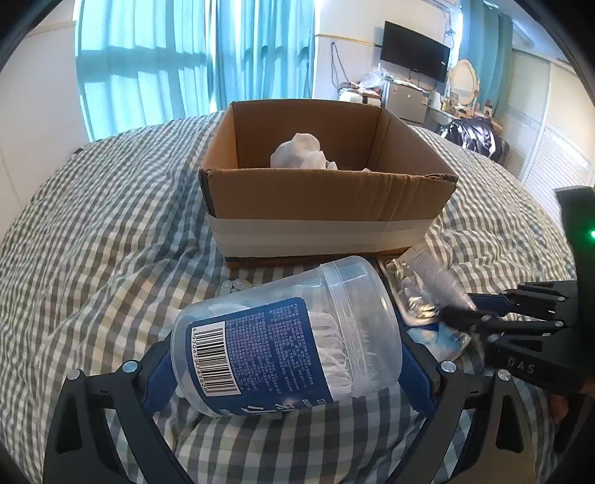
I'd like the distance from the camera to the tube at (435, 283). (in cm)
I'd say 16.7 cm.
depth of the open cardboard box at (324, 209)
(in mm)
Roughly 164 mm from the viewpoint.
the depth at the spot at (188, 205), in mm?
Around 265 mm.
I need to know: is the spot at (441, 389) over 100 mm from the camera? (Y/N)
N
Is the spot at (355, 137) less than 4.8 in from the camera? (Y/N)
N
